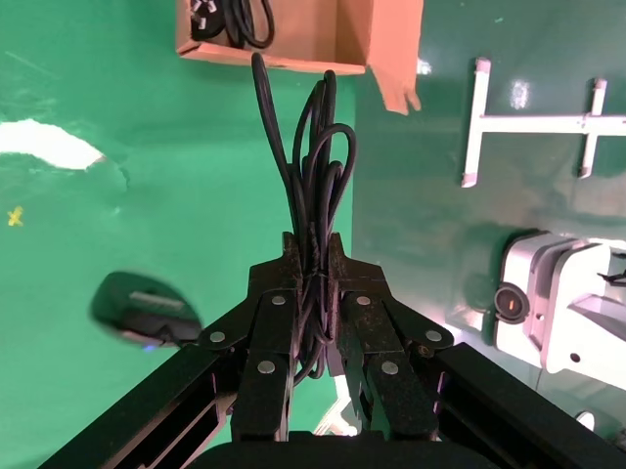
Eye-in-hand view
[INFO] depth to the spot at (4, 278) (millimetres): 326
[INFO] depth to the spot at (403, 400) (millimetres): 81
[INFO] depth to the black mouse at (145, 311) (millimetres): 399
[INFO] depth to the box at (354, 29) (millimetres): 445
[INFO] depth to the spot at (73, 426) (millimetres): 381
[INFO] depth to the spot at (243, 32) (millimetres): 377
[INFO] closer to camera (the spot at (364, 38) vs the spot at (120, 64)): spot at (120, 64)
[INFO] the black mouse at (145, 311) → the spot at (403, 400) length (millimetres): 367
